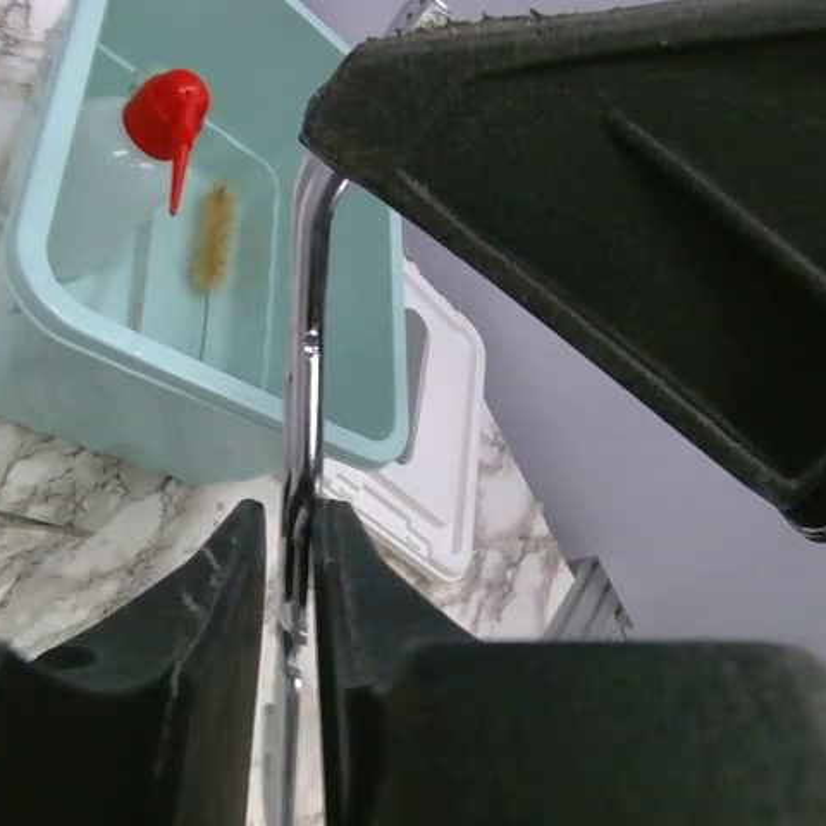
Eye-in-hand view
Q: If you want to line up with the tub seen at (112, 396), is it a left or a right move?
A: Left, no doubt.
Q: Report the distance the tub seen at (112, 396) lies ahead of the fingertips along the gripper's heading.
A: Looks like 5.7 in.
